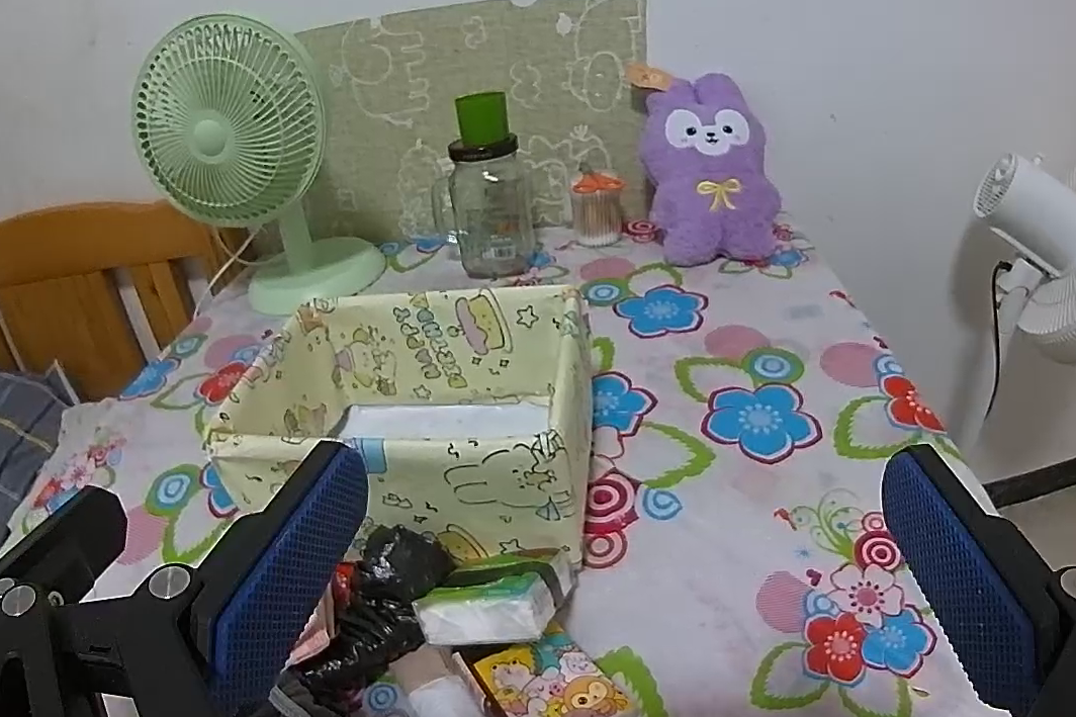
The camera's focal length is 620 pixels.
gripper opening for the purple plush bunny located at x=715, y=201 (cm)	12.0
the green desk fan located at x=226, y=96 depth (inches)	18.3
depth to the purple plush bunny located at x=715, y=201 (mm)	624
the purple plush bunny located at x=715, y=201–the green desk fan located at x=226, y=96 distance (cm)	48.7
